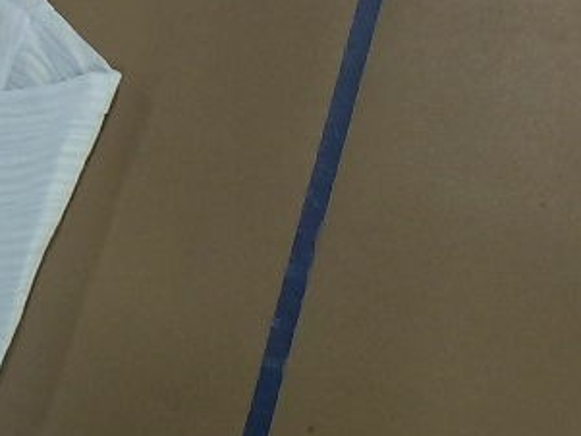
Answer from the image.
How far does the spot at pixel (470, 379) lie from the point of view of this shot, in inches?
The depth is 13.8 inches.
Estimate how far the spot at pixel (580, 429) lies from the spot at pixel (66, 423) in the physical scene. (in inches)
Straight line: 8.0 inches.
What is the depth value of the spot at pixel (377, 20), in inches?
15.1 inches from the camera.
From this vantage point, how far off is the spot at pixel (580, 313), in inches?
About 13.9 inches.
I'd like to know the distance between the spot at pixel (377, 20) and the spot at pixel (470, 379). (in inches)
roughly 6.1 inches
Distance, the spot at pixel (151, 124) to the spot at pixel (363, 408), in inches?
Roughly 5.8 inches in a straight line.
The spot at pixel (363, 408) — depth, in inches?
About 13.8 inches.
